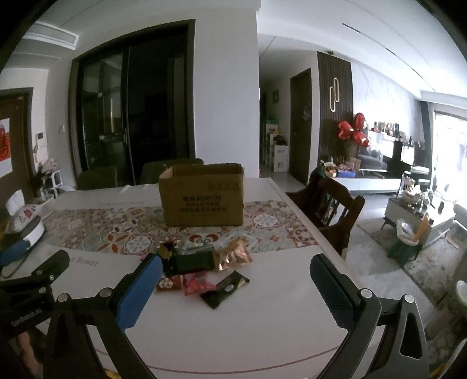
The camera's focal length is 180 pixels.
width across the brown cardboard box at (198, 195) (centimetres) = 22.5
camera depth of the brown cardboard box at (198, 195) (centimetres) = 46.6
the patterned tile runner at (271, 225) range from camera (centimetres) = 50.9
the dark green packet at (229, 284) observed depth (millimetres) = 302
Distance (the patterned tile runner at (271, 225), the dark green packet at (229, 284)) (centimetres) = 25.0
